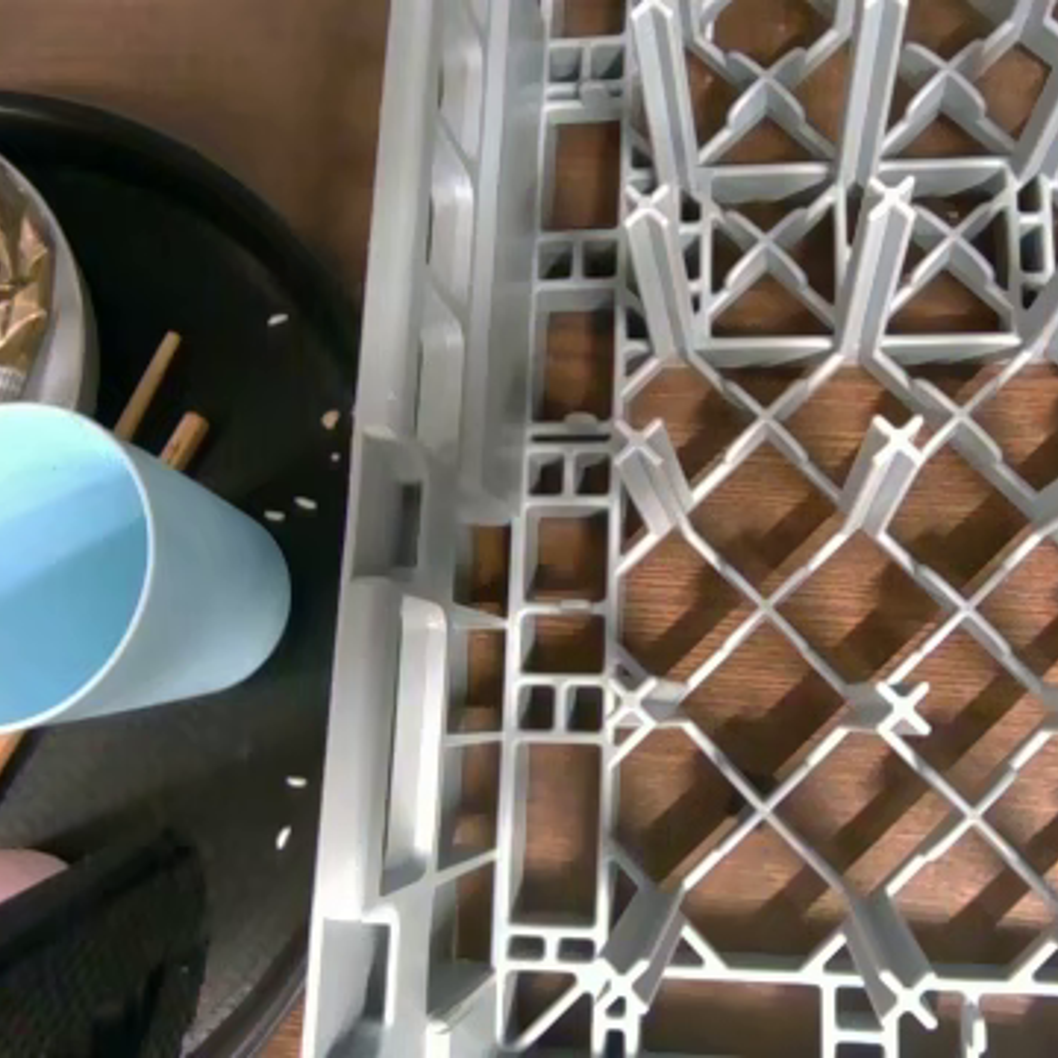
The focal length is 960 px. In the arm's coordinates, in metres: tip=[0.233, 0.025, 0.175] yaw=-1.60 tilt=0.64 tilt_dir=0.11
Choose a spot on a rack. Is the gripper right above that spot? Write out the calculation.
Rack: pixel (903, 706)
Where the gripper would land: (723, 782)
Gap right in the image ≈ 0.045 m
Gap up in the image ≈ 0.020 m
Image right, in the arm's axes = (cos(yaw), sin(yaw)) = (cos(-1.60), sin(-1.60)) = (-0.029, -1.000)
Image up, in the arm's axes = (-sin(yaw), cos(yaw)) = (1.000, -0.029)
Move = gap right × image right + gap up × image up = 0.045 × (-0.029, -1.000) + 0.020 × (1.000, -0.029) = (0.019, -0.046) m
Target = tip + move = (0.233, 0.025) + (0.019, -0.046) = (0.252, -0.021) m
Distance to move = √(0.019² + (-0.046)²) = 0.050 m
Lined up (within 0.02 m)? 0.050 ≥ 0.02, so no
